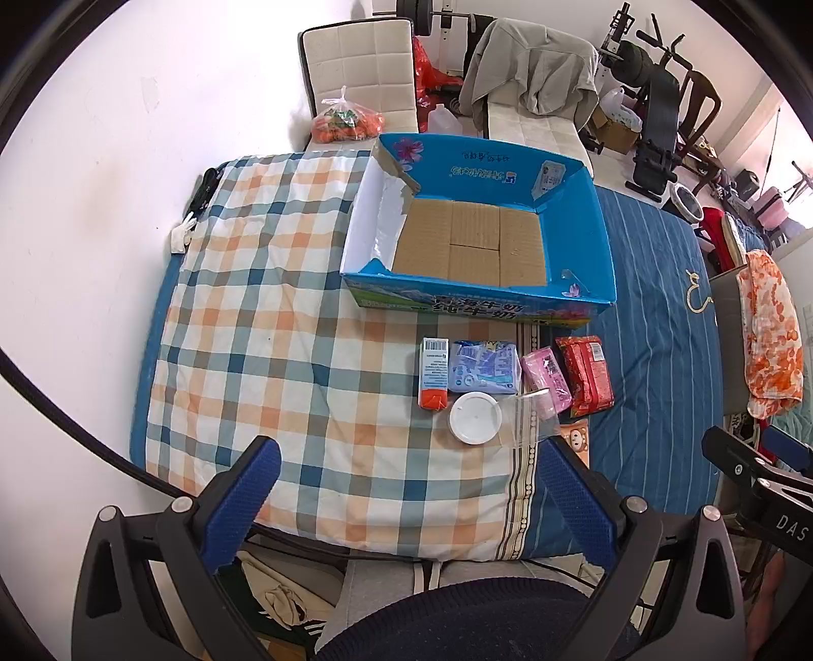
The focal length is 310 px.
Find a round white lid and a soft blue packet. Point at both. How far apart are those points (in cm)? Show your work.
Round white lid: pixel (475, 417), depth ~ 37.9 cm
Soft blue packet: pixel (485, 366), depth ~ 39.0 cm
Gap in the image plane ~ 6.5 cm
Depth gap = 39.0 - 37.9 = 1.1 cm
Straight-line distance = sqrt(gap in the image plane**2 + depth gap**2) = sqrt(6.5**2 + 1.1**2) = 6.6 cm
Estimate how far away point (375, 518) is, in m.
0.358
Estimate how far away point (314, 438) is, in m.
0.389
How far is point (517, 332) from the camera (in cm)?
40.7
